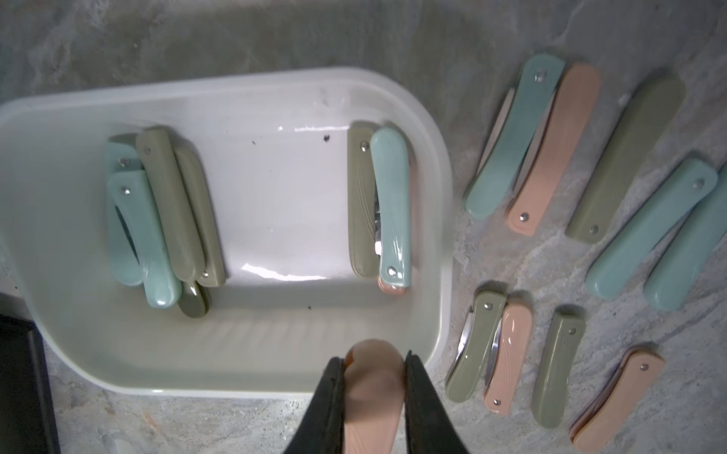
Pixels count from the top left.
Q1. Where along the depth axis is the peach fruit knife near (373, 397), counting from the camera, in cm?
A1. Estimated at 8.2 centimetres.

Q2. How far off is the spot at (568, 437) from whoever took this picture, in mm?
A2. 242 millimetres from the camera.

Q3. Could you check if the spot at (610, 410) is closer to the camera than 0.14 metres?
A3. Nope.

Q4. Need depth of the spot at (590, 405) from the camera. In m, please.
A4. Close to 0.230 metres.

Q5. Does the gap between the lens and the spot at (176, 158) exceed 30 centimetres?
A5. Nope.

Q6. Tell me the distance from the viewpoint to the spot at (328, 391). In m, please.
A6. Around 0.075 metres.

